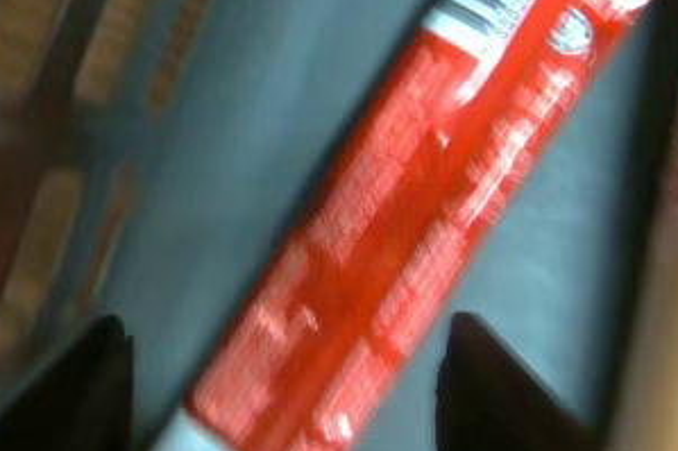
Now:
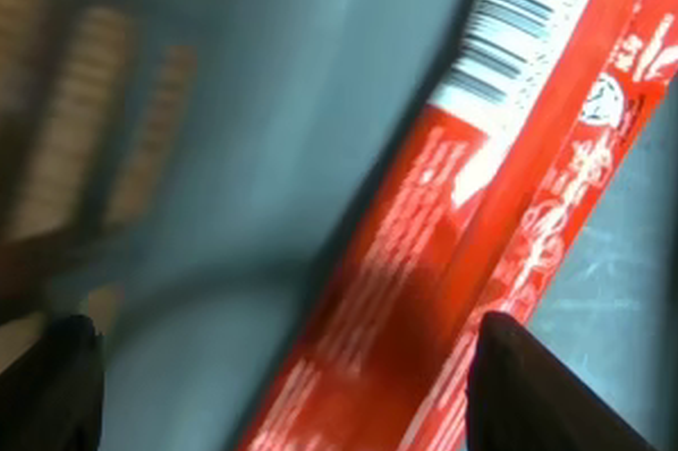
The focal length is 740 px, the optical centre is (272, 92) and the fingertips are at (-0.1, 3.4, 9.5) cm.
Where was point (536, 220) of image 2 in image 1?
[510, 134]
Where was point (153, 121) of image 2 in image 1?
[176, 37]
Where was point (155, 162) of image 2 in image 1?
[173, 78]
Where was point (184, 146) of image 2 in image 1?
[200, 64]
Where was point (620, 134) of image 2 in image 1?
[587, 65]
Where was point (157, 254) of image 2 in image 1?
[172, 156]
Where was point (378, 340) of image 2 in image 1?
[365, 232]
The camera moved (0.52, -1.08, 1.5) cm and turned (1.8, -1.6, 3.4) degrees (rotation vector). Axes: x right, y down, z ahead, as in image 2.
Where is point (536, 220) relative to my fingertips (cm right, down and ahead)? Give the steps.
In image 1: (510, 134)
Lens distortion: small
With the camera's turn undone = (510, 134) rotated by (-1.8, 1.6, -3.4) degrees = (536, 143)
Shift in y = 143 - 220 = -77 px
Pixels from centre = 143 - 92 = 51 px
Depth = (focal length × move down - pixels from centre × move ahead) / shift = (740 × (-1.08) - 51 × 1.5) / (-77) = (-799.2 - 76.5) / (-77) = -875.7 / (-77) = 11.4 cm
Right of the camera = (x - centre x) × depth / focal length = (536 - 272) × 11.4 / 740 = 4.1 cm
Down from the camera = (y - centre y) × depth / focal length = (220 - 92) × 11.4 / 740 = 2.0 cm
From the fingertips = (right, down, depth) - fingertips = (4.1, 2.0, 11.4) - (-0.1, 3.4, 9.5) = (4.2, -1.4, 1.9) cm
Between the fingers? no
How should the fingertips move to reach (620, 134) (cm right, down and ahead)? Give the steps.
In image 1: (587, 65)
Lens distortion: small
With the camera's turn undone = (587, 65) rotated by (-1.8, 1.6, -3.4) degrees = (610, 69)
Shift in y = 69 - 134 = -65 px
Pixels from centre = 69 - 92 = -23 px
Depth = (focal length × move down - pixels from centre × move ahead) / shift = (740 × (-1.08) - (-23) × 1.5) / (-65) = (-799.2 - (-34.5)) / (-65) = -764.7 / (-65) = 11.8 cm
Right of the camera = (x - centre x) × depth / focal length = (620 - 272) × 11.8 / 740 = 5.5 cm
Down from the camera = (y - centre y) × depth / focal length = (134 - 92) × 11.8 / 740 = 0.7 cm
From the fingertips = (right, down, depth) - fingertips = (5.5, 0.7, 11.8) - (-0.1, 3.4, 9.5) = (5.6, -2.7, 2.3) cm
Between the fingers? no
